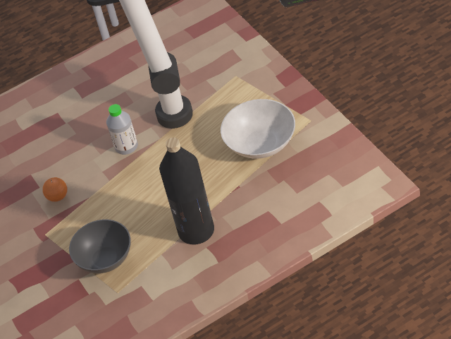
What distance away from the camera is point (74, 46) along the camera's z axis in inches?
175.98

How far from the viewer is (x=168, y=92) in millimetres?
2835

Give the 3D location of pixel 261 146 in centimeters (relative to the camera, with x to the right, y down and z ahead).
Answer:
(9.0, -5.7, 283.7)

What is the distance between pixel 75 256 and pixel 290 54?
1819mm

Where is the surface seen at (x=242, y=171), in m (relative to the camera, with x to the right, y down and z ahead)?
(0.042, 0.006, 2.798)

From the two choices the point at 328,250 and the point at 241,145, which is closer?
the point at 328,250

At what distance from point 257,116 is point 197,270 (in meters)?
0.469

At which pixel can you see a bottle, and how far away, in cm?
(186, 193), 253.4 cm

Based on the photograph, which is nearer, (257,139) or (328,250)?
(328,250)

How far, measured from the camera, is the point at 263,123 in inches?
113.33

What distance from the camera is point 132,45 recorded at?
315.6 cm

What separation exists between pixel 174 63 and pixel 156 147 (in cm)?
22.1

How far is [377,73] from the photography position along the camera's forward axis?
4134 millimetres

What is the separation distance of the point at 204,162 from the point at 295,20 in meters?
1.674

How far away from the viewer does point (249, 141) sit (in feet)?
9.362

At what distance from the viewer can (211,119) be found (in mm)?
2929

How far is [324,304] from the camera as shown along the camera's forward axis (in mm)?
3524

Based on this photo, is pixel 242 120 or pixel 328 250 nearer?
pixel 328 250
